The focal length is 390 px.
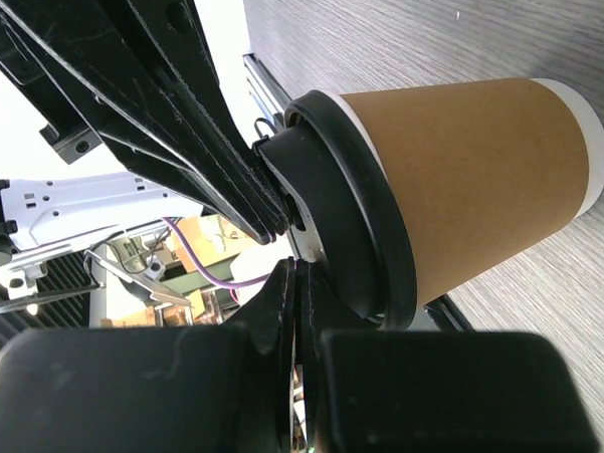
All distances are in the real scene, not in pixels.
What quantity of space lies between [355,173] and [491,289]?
0.16 meters

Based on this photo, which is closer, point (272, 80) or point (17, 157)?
point (272, 80)

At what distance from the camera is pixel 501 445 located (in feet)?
0.10

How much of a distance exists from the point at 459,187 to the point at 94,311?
5303 millimetres

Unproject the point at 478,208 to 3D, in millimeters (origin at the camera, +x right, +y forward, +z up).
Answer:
(52, 114, 5)

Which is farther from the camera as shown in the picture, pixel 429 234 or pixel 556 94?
pixel 556 94

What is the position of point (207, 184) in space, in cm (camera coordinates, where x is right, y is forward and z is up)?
(-3.5, 14.5, 1.5)

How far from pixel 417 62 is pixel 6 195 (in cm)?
41.1

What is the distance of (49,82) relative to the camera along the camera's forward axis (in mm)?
153

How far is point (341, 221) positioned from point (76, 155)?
0.13m

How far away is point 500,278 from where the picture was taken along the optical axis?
0.21 meters

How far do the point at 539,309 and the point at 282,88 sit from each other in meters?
0.46

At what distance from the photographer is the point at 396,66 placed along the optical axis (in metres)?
0.24

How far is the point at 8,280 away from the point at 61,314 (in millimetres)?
3954

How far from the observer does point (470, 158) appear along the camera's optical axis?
0.11 metres

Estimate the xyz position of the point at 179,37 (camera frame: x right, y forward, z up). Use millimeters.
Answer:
(-39, 123, 60)

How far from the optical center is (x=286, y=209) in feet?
0.48

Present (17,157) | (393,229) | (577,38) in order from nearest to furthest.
(393,229)
(577,38)
(17,157)

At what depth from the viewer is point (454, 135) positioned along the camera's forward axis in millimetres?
115

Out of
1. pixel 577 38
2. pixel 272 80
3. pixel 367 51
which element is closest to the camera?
pixel 577 38

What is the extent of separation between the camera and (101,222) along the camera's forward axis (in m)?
0.44

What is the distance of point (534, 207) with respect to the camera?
12.3 centimetres

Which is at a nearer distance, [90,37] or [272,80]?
[90,37]
